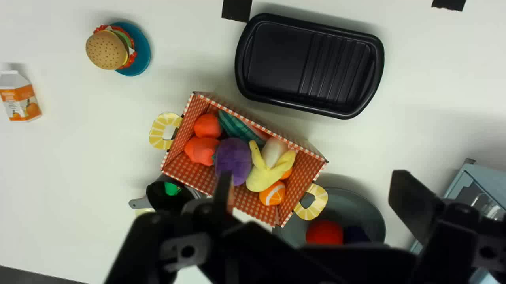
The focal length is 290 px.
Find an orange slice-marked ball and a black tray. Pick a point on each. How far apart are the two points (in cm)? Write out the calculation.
Orange slice-marked ball: pixel (272, 193), depth ≈ 56.7 cm
Black tray: pixel (276, 59), depth ≈ 54.2 cm
Offset in the image plane ≈ 25.6 cm
Depth offset = 56.7 − 54.2 = 2.5 cm
Distance = √(offset in the image plane² + depth offset²) = √(25.6² + 2.5²) = 25.7 cm
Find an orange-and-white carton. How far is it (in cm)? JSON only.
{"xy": [21, 99], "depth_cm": 60.2}
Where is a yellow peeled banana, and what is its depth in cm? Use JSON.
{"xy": [261, 178], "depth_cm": 53.3}
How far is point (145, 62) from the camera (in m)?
0.563
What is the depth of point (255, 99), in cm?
55.2
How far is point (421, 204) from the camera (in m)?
0.129
